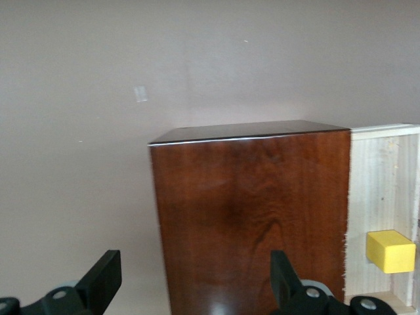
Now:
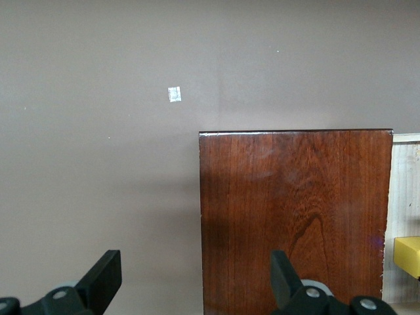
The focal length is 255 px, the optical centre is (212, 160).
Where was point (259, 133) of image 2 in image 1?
[211, 141]
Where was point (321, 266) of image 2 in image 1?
hidden
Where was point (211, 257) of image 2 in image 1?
[173, 264]
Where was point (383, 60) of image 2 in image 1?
[360, 44]
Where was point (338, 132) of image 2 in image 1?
[293, 136]
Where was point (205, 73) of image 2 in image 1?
[171, 69]
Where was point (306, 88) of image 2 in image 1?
[278, 79]
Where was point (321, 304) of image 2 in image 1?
on the gripper
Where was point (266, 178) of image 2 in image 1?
[221, 187]
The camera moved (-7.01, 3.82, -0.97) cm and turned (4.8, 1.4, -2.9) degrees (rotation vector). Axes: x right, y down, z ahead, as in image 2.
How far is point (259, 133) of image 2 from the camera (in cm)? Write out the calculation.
In image 1: (211, 141)
Lens distortion: small
With the camera's turn undone = (211, 141) rotated by (-4.8, -1.4, 2.9) degrees = (205, 162)
Shift in x = 205 − 259 = -54 px
Pixels from centre = 205 − 212 = -7 px
Depth = (focal length × move right − pixels from centre × move ahead) / shift = (255 × (-7.01) − (-7) × (-0.97)) / (-54) = (-1787.55 − 6.79) / (-54) = -1794.34 / (-54) = 33.2 cm
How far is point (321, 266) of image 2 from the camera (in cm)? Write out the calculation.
In image 1: hidden, so can't triangulate
Depth ≈ 35.3 cm
